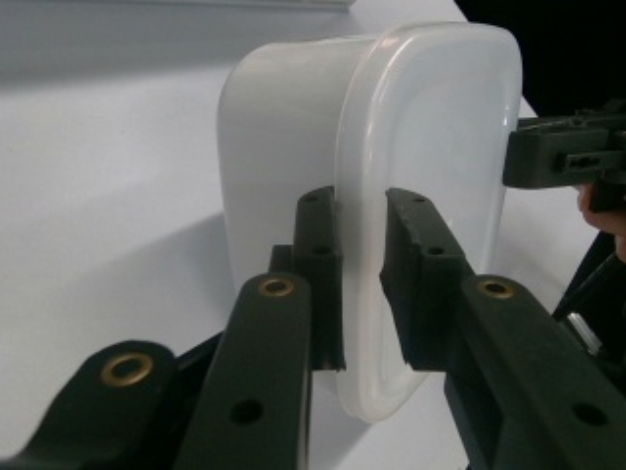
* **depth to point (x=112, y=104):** 0.196 m.
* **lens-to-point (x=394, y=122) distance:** 0.114 m.
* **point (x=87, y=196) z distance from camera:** 0.172 m.
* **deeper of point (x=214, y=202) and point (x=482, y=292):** Point (x=214, y=202).
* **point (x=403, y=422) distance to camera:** 0.204 m.
